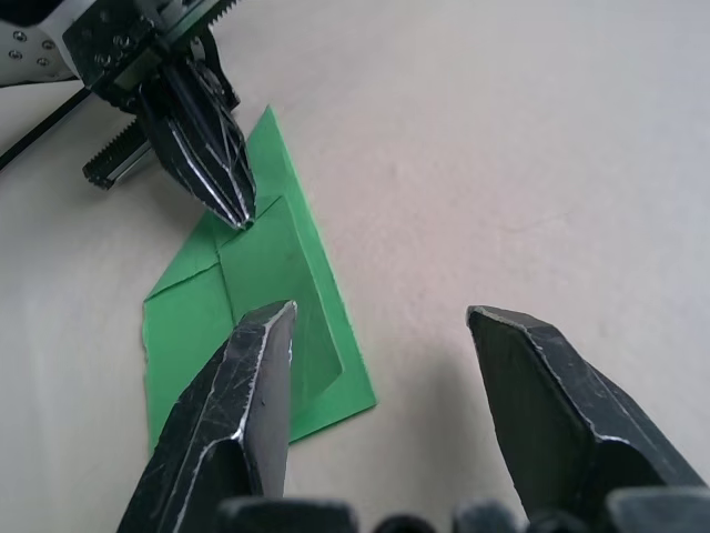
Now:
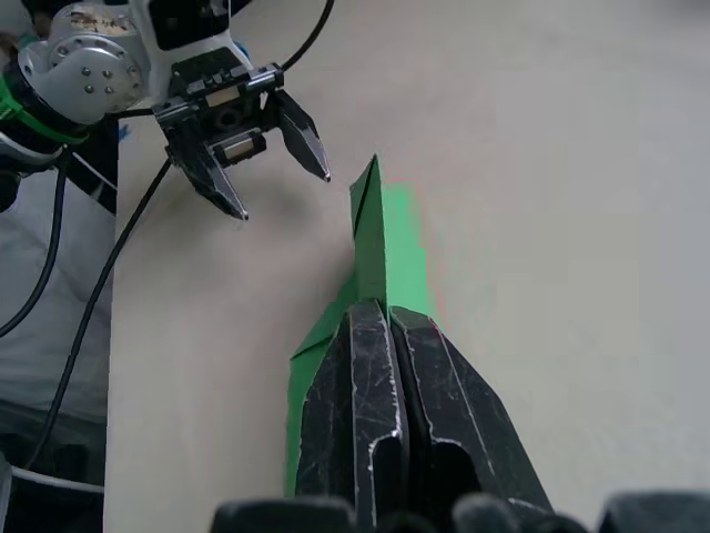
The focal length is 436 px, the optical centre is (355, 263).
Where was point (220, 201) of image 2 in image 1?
moved
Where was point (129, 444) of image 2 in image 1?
out of view
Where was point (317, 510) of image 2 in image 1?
on the gripper
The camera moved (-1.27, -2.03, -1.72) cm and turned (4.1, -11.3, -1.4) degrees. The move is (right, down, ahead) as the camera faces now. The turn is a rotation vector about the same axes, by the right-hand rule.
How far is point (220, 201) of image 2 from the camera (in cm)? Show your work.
Match in image 1: it moved, so can't triangulate
Depth ≈ 22.9 cm
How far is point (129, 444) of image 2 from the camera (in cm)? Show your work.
Match in image 1: out of view, so can't triangulate
Depth ≈ 24.4 cm
